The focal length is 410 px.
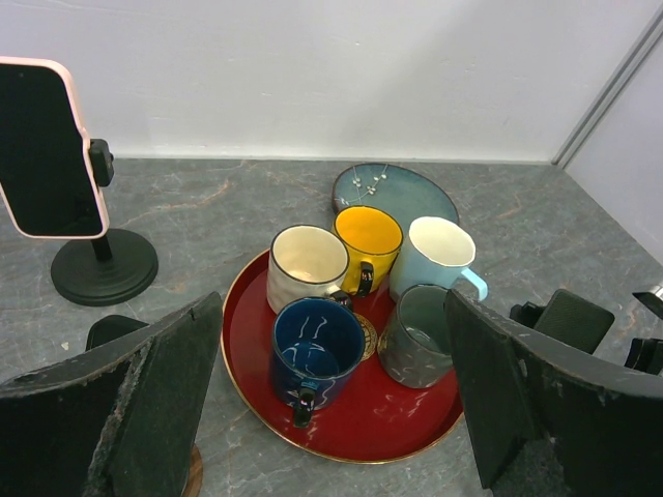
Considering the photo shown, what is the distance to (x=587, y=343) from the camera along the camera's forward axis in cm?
44.9

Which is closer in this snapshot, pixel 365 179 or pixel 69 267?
pixel 69 267

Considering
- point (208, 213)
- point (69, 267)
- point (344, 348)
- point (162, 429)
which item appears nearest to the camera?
point (162, 429)

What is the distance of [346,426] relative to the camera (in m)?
0.414

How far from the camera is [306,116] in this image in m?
0.705

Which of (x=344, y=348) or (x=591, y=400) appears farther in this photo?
(x=344, y=348)

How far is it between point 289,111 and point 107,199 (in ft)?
1.043

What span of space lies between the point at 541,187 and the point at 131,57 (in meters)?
0.783

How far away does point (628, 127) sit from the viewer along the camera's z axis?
2.737 ft

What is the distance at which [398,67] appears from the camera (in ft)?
2.257

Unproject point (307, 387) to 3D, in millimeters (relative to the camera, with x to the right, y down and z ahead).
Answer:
(-26, 120, 354)

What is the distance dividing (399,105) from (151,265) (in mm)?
510

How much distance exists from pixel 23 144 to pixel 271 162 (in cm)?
41.5

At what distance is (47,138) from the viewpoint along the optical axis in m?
0.315

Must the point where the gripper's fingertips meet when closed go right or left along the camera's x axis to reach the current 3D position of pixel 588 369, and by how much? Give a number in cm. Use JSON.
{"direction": "right", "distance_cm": 4.9}

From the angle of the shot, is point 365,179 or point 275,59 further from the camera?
point 365,179

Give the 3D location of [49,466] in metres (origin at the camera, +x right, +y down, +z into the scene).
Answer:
(-0.045, 0.034, 0.063)

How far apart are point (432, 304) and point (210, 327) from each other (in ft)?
1.196

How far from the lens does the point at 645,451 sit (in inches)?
2.21

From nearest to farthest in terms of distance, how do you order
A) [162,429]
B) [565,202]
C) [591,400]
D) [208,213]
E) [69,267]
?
[591,400], [162,429], [69,267], [208,213], [565,202]

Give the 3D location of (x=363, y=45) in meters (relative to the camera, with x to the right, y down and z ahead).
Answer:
(0.041, -0.328, 0.642)

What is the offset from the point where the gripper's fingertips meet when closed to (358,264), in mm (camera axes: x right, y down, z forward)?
(27, -2, 327)

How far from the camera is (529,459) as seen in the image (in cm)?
8.4

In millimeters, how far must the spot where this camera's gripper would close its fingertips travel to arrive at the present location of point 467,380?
53

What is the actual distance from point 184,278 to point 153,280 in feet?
0.116

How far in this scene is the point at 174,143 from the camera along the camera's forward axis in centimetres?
66.8

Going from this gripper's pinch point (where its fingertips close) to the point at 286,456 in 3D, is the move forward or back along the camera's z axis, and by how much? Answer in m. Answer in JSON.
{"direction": "forward", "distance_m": 0.236}
